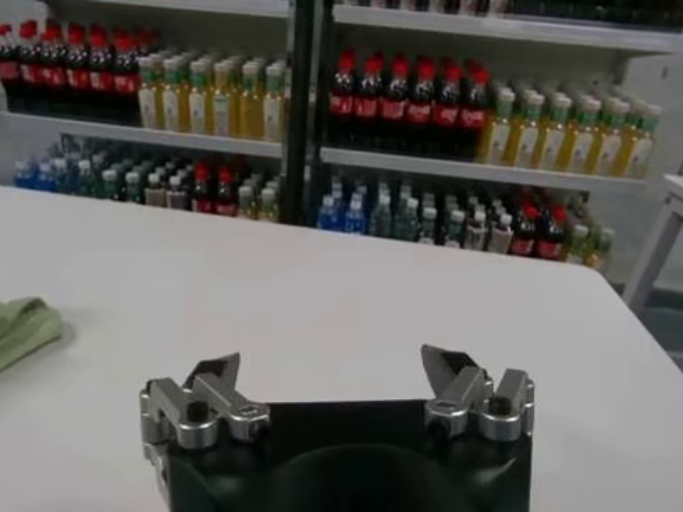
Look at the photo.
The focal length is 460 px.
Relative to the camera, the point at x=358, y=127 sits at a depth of 130.9 centimetres.
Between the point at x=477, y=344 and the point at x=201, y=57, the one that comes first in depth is the point at x=477, y=344.
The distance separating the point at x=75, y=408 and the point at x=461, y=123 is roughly 118.2 centimetres.
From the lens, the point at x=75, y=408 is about 32.6 centimetres away.
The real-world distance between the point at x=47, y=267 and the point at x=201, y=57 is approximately 110.3 centimetres.
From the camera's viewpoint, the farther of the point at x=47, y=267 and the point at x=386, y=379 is the point at x=47, y=267.
